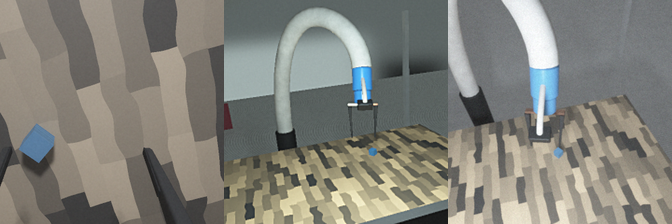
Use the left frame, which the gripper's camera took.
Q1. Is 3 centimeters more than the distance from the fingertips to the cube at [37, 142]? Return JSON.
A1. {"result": false}

